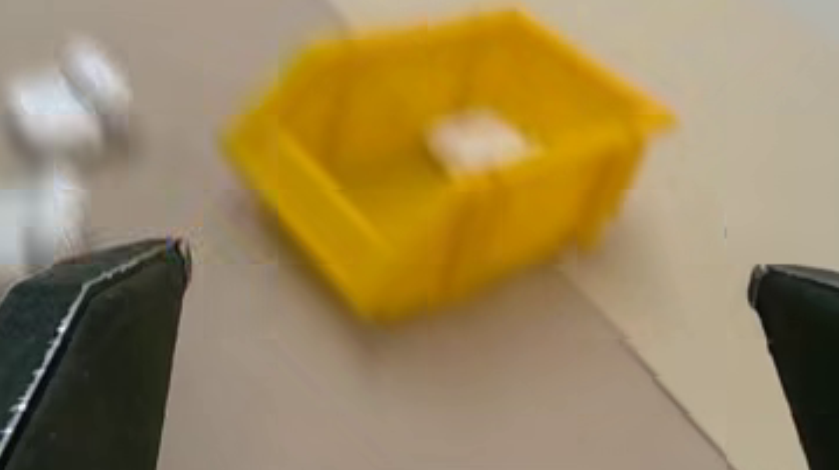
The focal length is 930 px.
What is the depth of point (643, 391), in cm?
39.7
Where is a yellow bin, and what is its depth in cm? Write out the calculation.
Pixel: (559, 108)
Opposite edges: (340, 37), (555, 252)
Span in pixels = √((555 - 340)² + (252 - 37)²) = 304 px
Physical span ≈ 13.9 cm
Distance = focal length × physical span / span in pixels = 930 × 13.9 / 304 = 42.5 cm
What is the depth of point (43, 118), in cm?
42.8
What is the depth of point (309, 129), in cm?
41.3
